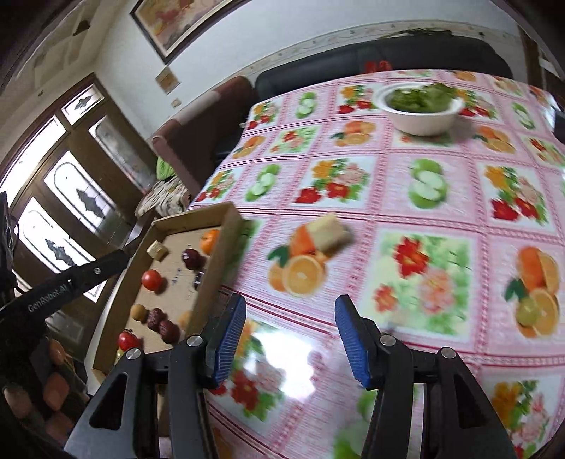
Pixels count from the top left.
What depth does the camera see the tray @ (215, 268) at? -> Approximately 236 millimeters
How far does the pale chunk @ (328, 231) lie from the point of view of this shot? -> Approximately 196 millimeters
Would you say the spot at pixel (303, 331) is behind the spot at pixel (188, 116), depth-wise, from the camera's view? -> No
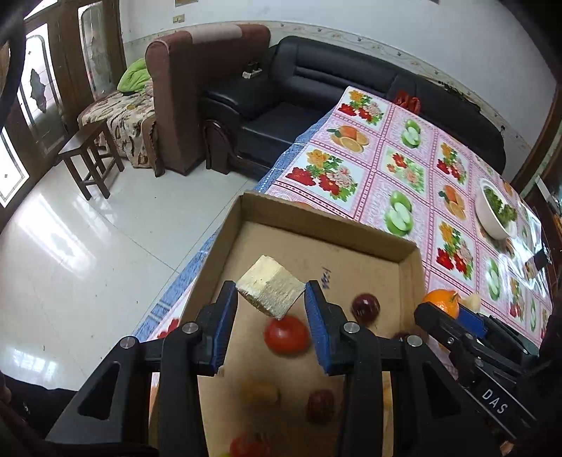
What depth does the camera see the dark red round fruit @ (366, 307) at? -> Approximately 170 millimeters
How far does the blurred yellowish fruit @ (260, 392) lie from the point of view of this shot? -> Approximately 126 millimeters
Would you say the dark red date-like fruit @ (320, 404) is behind the shallow brown cardboard tray @ (409, 262), depth-wise, from the camera's view? -> No
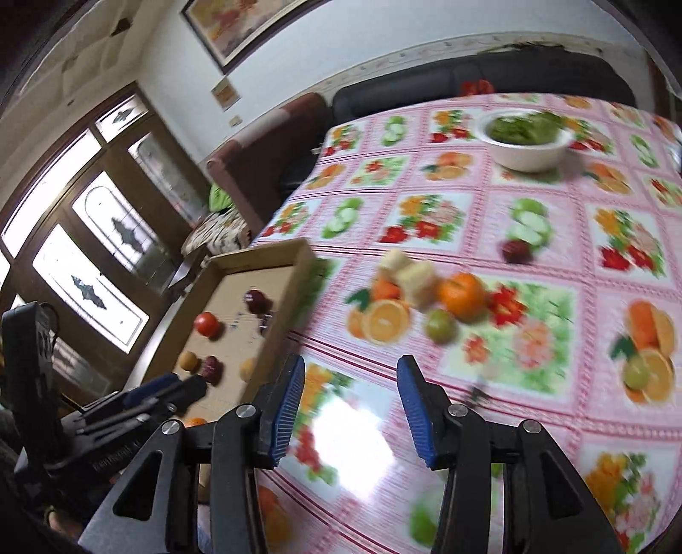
What depth does the camera see the small green fruit @ (441, 326) at? -> Approximately 185 millimeters
How far does the shallow cardboard tray @ (294, 272) lie from the point of view of this shot? -> Approximately 270 millimeters
Would you say the dark red fruit @ (516, 252) is behind the spot at pixel (429, 139), depth-wise, from the camera's view? -> No
